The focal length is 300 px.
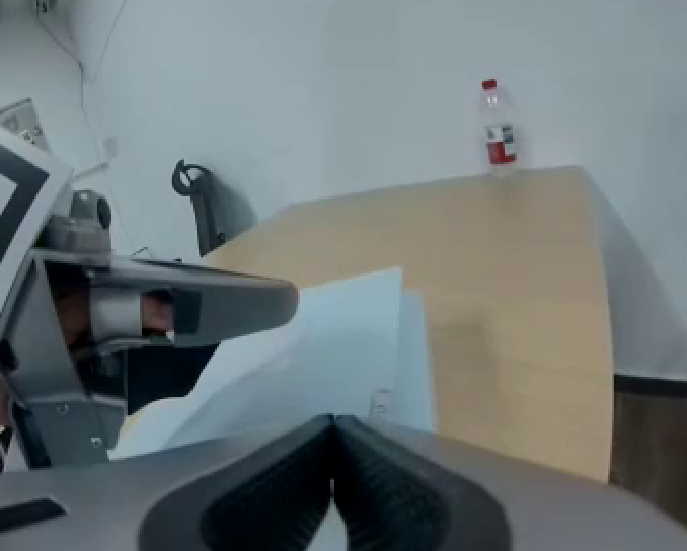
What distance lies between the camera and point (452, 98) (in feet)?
2.24

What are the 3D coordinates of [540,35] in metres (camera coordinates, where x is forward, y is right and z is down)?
(0.491, 0.432, -0.519)

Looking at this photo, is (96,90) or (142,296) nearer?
(142,296)

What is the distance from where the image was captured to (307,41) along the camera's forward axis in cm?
79.4

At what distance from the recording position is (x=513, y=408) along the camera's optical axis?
216mm

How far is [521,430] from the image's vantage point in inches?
7.81

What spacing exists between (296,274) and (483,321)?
0.37 meters

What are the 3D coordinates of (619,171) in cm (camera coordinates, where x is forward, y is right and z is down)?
(54.4, 63.7, -23.4)

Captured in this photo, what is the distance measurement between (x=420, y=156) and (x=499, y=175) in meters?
0.24

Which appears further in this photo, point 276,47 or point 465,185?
point 276,47

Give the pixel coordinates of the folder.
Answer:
(345, 321)

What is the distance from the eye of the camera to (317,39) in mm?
776

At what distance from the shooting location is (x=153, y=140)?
1.55m

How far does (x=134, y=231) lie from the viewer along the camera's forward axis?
2372 millimetres

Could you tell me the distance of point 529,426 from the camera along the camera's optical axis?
0.20m

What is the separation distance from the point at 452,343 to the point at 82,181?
2.89 metres

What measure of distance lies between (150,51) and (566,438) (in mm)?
1981

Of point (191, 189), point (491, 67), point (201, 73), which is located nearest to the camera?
point (491, 67)
